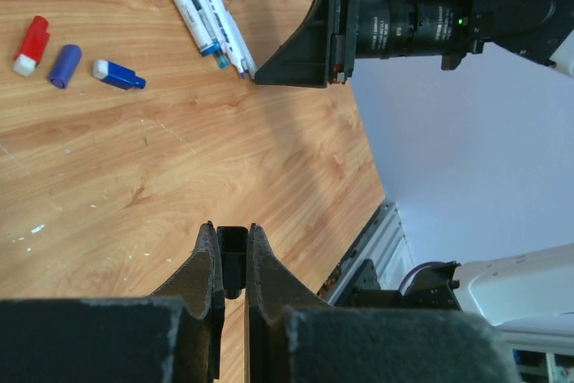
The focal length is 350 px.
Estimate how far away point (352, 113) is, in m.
0.627
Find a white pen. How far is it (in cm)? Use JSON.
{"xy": [208, 46], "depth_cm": 34.0}
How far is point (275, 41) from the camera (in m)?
0.464
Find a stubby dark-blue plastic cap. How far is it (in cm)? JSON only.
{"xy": [62, 71], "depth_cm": 23.0}
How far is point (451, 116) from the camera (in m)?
0.613
